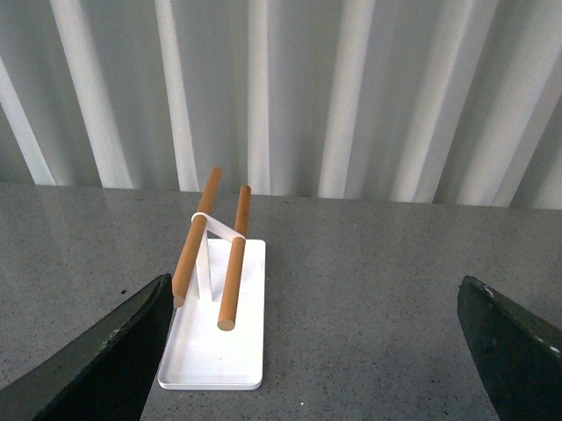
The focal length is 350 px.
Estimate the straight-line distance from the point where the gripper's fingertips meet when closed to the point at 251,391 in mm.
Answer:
298

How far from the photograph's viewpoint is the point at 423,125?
0.63 meters

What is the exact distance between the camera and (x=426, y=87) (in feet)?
1.97

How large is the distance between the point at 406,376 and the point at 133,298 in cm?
37.1

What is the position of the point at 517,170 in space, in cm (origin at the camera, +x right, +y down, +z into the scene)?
(45.7, -8.8, 66.9)

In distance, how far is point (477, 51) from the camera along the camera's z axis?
0.56 meters

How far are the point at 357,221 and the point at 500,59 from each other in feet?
1.18

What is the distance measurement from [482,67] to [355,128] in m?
0.23

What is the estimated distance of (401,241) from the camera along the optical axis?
0.59 meters

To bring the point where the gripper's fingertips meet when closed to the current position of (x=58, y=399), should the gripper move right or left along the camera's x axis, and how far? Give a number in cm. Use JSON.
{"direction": "left", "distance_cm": 4.5}

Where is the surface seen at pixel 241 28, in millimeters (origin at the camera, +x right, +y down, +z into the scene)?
(-63, -297, 552)

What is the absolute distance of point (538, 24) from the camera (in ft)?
1.75

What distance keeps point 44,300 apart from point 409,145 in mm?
636

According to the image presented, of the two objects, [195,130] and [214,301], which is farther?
[195,130]

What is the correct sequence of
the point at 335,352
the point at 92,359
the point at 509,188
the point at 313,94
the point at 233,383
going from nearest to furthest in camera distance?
the point at 92,359 < the point at 233,383 < the point at 335,352 < the point at 313,94 < the point at 509,188

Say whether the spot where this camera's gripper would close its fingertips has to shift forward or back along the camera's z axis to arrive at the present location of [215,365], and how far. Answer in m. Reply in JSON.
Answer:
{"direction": "forward", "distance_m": 0.272}

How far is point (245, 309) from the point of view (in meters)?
0.44

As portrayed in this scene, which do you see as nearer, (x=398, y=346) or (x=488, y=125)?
(x=398, y=346)

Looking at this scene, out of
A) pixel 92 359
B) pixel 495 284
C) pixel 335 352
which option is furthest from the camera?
pixel 495 284

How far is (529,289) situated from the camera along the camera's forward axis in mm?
506

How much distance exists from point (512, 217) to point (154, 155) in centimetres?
72.0

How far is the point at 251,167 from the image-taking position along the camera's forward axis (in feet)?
2.25

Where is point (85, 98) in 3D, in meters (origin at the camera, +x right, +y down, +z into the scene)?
(-0.336, -0.202, 0.599)

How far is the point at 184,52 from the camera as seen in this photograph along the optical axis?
547 mm

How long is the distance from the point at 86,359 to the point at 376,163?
0.68 meters

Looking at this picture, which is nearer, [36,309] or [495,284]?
[36,309]

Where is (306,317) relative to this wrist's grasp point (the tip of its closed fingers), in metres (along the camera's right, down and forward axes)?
(0.024, 0.106, 0.337)
